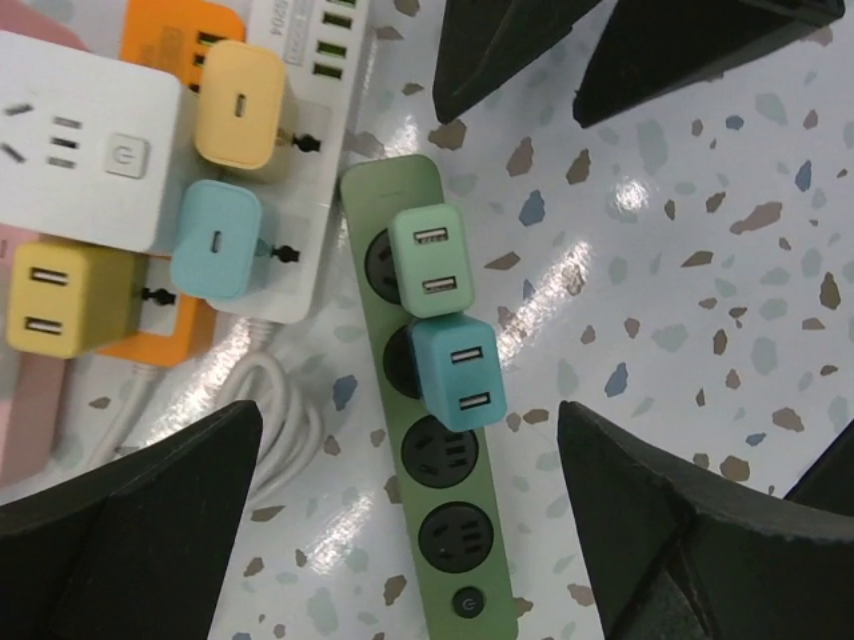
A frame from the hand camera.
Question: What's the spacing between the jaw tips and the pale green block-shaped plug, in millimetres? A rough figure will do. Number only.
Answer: 73

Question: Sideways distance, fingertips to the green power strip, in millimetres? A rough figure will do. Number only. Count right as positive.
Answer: +12

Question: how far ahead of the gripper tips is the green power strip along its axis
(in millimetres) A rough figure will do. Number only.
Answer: 34

